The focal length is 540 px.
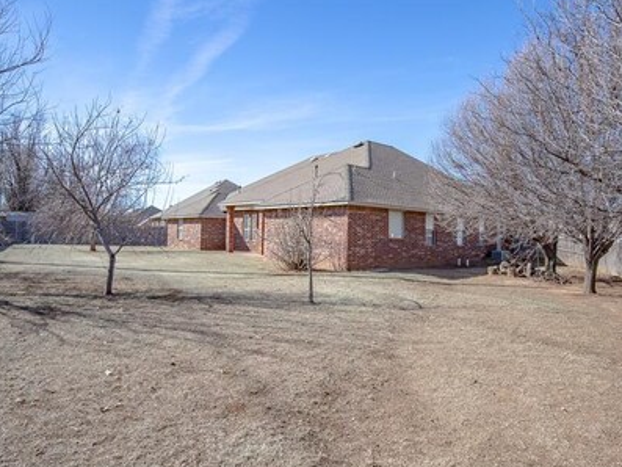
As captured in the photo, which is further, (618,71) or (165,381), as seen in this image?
(618,71)

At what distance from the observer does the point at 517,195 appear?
12978 millimetres

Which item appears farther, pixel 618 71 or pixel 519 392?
pixel 618 71

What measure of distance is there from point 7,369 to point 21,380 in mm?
540

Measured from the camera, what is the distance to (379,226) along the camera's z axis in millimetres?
19341

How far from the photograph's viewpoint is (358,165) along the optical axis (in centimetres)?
2210

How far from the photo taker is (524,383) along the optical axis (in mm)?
5678

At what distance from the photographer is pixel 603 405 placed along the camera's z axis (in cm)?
499

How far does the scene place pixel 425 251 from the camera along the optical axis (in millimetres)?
20795

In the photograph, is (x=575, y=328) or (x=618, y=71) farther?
(x=575, y=328)

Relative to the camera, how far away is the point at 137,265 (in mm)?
20833

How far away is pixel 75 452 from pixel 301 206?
15197 millimetres

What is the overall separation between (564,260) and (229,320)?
18.7m

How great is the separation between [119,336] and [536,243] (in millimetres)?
13529

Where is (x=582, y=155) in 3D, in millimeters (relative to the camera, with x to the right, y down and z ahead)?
(4904, -1401, 9431)

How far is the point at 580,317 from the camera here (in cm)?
999

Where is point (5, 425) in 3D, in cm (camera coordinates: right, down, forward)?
(-236, 149, 442)

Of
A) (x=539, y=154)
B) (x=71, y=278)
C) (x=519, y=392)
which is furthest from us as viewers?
(x=71, y=278)

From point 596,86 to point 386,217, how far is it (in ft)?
40.7

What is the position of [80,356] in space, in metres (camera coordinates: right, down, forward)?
(-2.68, 1.44, 6.58)

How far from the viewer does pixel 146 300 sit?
443 inches

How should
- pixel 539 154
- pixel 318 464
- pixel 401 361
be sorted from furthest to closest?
pixel 539 154 → pixel 401 361 → pixel 318 464

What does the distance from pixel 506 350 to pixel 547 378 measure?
4.16 feet
